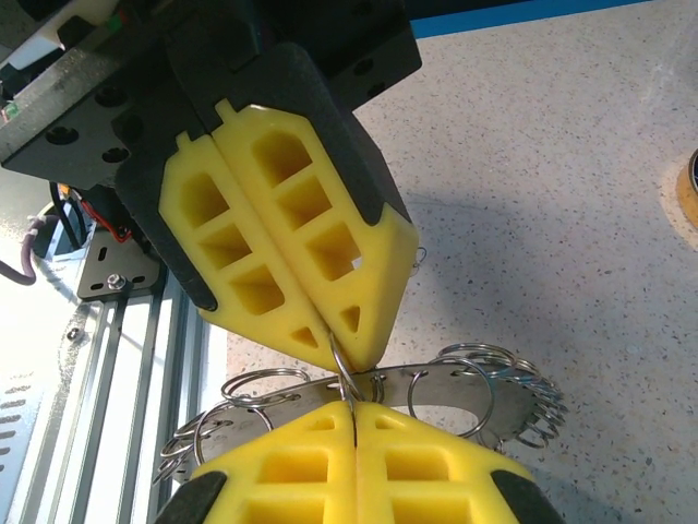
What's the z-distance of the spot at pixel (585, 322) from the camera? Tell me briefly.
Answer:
I'd say 11.9 in.
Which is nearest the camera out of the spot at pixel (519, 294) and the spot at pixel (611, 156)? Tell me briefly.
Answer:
the spot at pixel (519, 294)
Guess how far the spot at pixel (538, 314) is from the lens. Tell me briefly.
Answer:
That's 12.2 in.
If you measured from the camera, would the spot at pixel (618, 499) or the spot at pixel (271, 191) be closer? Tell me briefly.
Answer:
The nearer one is the spot at pixel (271, 191).
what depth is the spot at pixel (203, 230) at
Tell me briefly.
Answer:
I'd estimate 3.7 in.
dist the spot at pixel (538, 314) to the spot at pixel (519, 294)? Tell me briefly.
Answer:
Somewhere around 0.8 in.
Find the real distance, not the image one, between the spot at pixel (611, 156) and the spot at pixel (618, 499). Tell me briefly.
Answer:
11.8 in or so.
